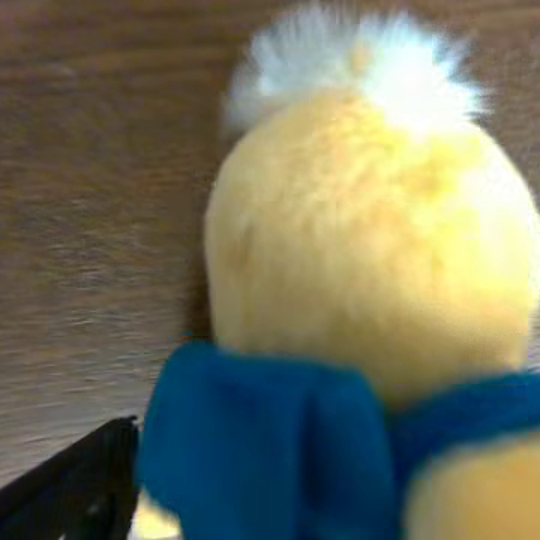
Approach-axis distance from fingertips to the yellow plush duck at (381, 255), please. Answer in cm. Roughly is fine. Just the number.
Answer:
1
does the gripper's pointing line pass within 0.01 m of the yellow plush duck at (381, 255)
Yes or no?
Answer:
no
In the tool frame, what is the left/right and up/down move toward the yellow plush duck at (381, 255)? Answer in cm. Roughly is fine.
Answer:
right by 1; up by 4
